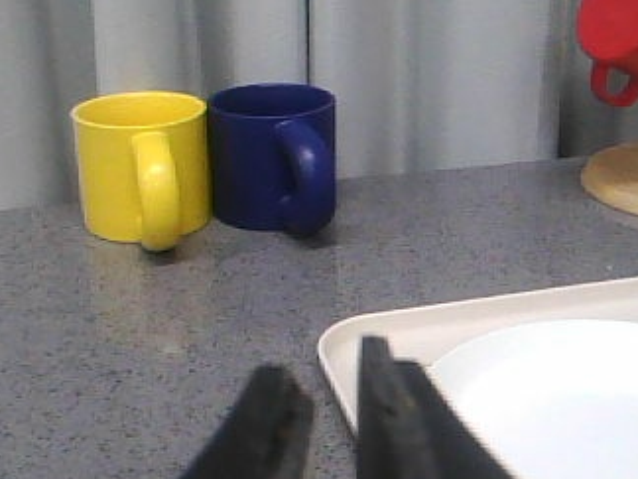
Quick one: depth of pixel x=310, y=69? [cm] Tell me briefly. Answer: Looking through the camera, pixel x=310, y=69 is about 70.8 centimeters away.
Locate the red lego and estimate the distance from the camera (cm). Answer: I can't tell, because I don't see any red lego.
